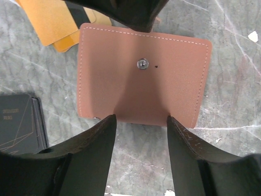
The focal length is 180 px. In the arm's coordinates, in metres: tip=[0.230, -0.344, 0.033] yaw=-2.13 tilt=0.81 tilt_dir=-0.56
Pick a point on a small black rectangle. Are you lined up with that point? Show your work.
Small black rectangle: pixel (6, 123)
Where the gripper would land, going straight down: (141, 118)
Offset right in the image ≈ -0.129 m
Offset up in the image ≈ -0.007 m
Image right, in the arm's axes = (cos(yaw), sin(yaw)) = (cos(-2.13), sin(-2.13)) = (-0.531, -0.848)
Image up, in the arm's axes = (-sin(yaw), cos(yaw)) = (0.848, -0.531)
Move = offset right × image right + offset up × image up = -0.129 × (-0.531, -0.848) + (-0.007) × (0.848, -0.531) = (0.063, 0.113) m
Target = tip + move = (0.230, -0.344) + (0.063, 0.113) = (0.293, -0.231) m
Length of the move = √(0.063² + 0.113²) = 0.129 m
Lined up (within 0.02 m)? 0.129 ≥ 0.02, so no
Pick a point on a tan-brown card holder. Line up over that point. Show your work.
Tan-brown card holder: pixel (143, 78)
Where the gripper would land, going straight down: (141, 118)
Offset right in the image ≈ 0.002 m
Offset up in the image ≈ 0.035 m
Image right, in the arm's axes = (cos(yaw), sin(yaw)) = (cos(-2.13), sin(-2.13)) = (-0.531, -0.848)
Image up, in the arm's axes = (-sin(yaw), cos(yaw)) = (0.848, -0.531)
Move = offset right × image right + offset up × image up = 0.002 × (-0.531, -0.848) + 0.035 × (0.848, -0.531) = (0.029, -0.020) m
Target = tip + move = (0.230, -0.344) + (0.029, -0.020) = (0.259, -0.364) m
Length of the move = √(0.029² + (-0.020)²) = 0.035 m
Lined up before moving (within 0.02 m)? 0.035 ≥ 0.02, so no
